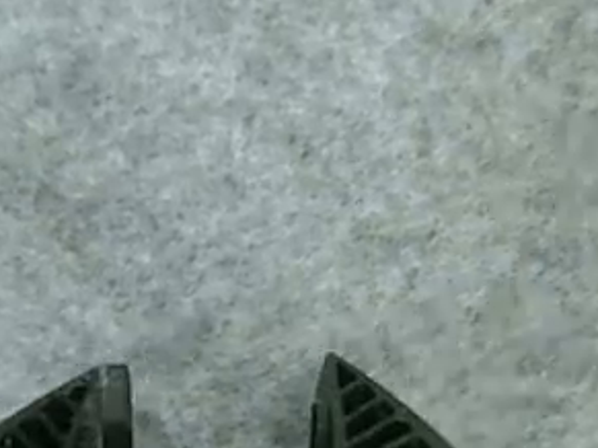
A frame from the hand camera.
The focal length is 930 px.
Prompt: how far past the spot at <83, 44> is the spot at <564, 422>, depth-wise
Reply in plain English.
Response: Seen from the camera, the spot at <564, 422> lies further off than the spot at <83, 44> by about 2.7 centimetres.

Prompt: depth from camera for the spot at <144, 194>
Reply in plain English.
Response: The depth of the spot at <144, 194> is 12.2 centimetres.

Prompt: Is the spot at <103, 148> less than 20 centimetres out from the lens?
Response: yes

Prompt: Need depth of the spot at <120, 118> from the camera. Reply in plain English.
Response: The depth of the spot at <120, 118> is 12.0 centimetres.

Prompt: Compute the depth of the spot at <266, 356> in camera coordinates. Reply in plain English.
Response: The depth of the spot at <266, 356> is 13.1 centimetres.

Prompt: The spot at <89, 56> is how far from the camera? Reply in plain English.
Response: In camera coordinates, the spot at <89, 56> has a depth of 11.7 centimetres.

